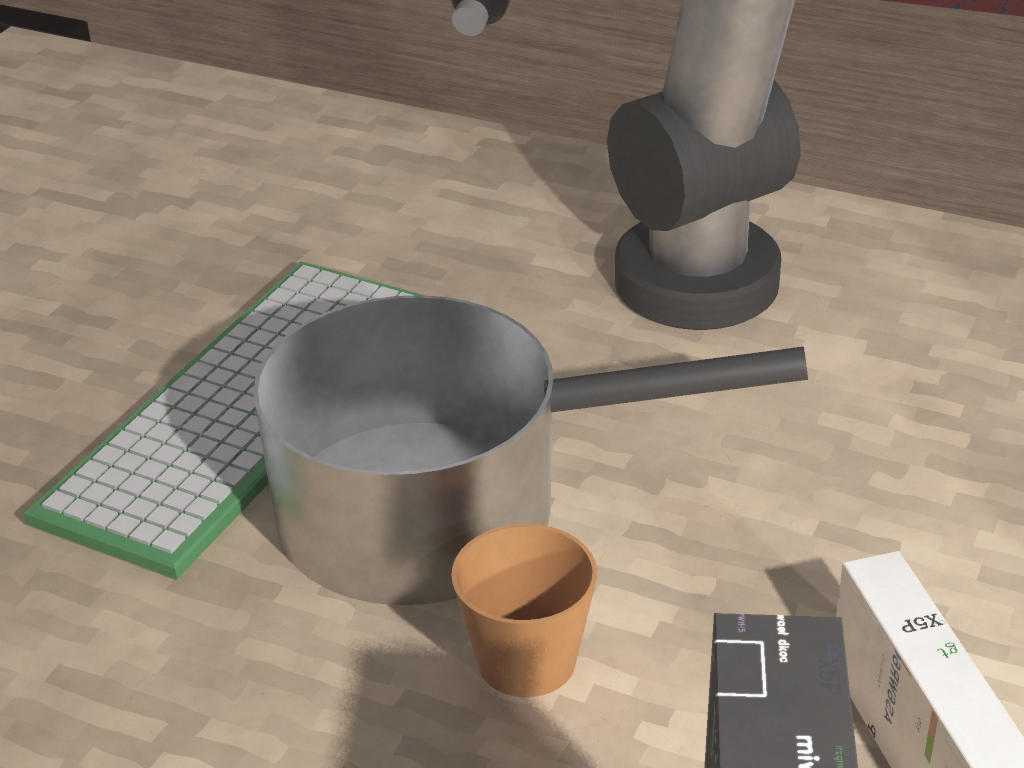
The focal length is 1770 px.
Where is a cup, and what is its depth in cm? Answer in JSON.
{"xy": [525, 590], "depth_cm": 113.6}
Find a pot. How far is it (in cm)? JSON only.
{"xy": [428, 415], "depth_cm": 131.7}
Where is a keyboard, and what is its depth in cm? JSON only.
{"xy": [191, 440], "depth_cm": 129.0}
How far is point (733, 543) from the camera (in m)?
1.212
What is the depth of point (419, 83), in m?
3.377
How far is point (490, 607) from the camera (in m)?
1.131
